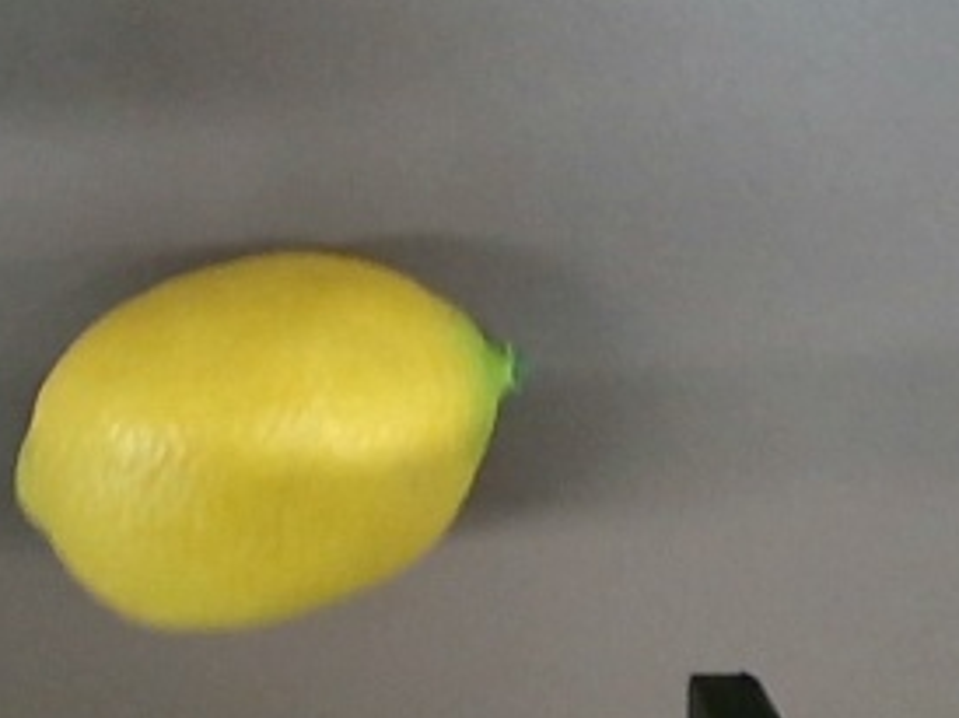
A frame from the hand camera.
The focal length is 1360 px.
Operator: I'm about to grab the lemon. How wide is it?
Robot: Around 0.073 m across.
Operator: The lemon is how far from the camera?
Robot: I'd say 0.223 m.
